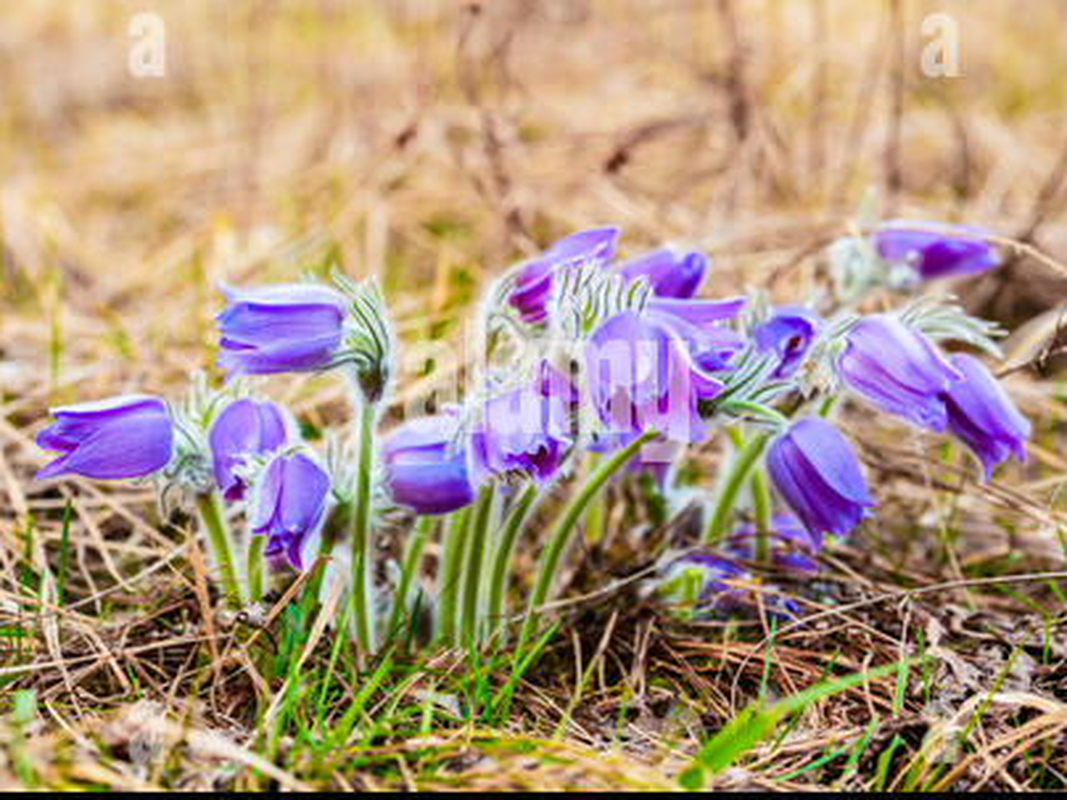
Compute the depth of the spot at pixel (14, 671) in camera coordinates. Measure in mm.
502 mm.

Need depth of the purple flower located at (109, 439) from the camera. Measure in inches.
19.3 in.

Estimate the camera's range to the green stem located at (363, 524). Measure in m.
0.509 m.

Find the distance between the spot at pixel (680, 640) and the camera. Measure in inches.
21.5 in.

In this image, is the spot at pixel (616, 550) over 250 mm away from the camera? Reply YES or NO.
YES.

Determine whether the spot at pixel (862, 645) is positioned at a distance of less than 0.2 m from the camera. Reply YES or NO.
NO.

